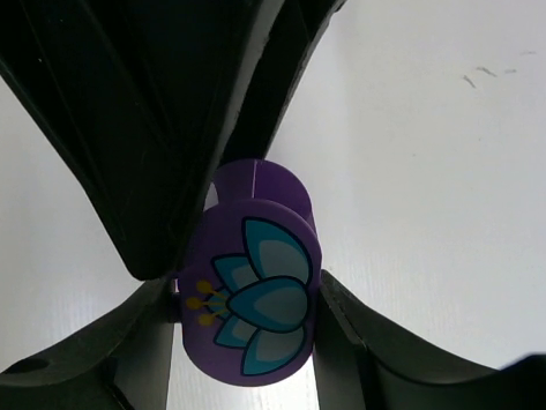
pixel 379,297 distance from lens ... 38cm
pixel 236,224 vs pixel 496,403 nearer ... Pixel 496,403
measured depth of pixel 193,161 ... 10cm
pixel 454,248 depth ... 38cm
measured distance pixel 379,297 to pixel 133,289 ... 20cm
camera depth of pixel 133,289 ... 37cm
distance from camera to pixel 450,216 ... 38cm
